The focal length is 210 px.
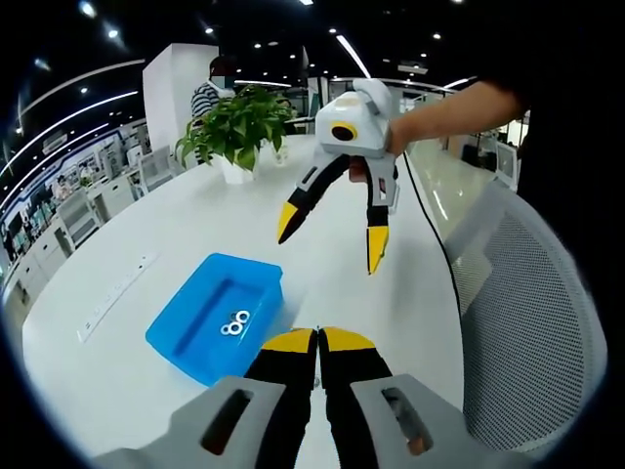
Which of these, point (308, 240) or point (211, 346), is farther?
point (308, 240)

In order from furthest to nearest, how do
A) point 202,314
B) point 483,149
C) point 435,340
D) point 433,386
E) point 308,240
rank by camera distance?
1. point 483,149
2. point 308,240
3. point 202,314
4. point 435,340
5. point 433,386

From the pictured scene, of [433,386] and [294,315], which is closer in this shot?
[433,386]

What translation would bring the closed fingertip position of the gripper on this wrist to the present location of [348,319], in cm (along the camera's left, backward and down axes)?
(-3.7, -12.8, 4.7)

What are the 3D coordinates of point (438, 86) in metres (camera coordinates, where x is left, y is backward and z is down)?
(-3.585, -4.037, -4.351)

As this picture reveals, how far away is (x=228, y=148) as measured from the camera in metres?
0.53

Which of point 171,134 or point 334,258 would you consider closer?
point 334,258

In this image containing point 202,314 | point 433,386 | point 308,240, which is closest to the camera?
point 433,386

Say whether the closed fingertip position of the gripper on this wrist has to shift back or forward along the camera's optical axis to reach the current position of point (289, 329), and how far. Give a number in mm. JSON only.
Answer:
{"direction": "forward", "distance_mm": 120}

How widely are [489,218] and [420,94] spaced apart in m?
6.41

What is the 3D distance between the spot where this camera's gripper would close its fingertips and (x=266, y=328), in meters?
0.14

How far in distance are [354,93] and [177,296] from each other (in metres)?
0.32

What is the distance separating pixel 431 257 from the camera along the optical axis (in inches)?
12.84

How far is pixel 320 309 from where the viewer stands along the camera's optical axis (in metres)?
0.26

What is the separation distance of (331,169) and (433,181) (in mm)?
3471

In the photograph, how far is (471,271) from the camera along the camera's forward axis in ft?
0.93

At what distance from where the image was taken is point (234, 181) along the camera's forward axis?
67.8cm

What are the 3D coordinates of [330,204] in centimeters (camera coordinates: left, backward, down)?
(-3.5, -50.7, -7.6)

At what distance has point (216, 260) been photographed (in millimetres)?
279

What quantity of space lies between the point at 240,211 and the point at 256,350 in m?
0.38

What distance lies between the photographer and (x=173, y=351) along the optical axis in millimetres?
186

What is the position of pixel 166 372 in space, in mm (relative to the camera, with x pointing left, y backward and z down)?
(191, -164, 175)

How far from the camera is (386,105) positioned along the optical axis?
0.17m

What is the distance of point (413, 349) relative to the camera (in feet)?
0.65

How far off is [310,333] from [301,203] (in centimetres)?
16.7

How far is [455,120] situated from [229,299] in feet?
1.35

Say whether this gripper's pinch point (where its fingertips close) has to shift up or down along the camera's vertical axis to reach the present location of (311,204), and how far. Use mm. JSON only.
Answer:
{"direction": "up", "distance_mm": 95}
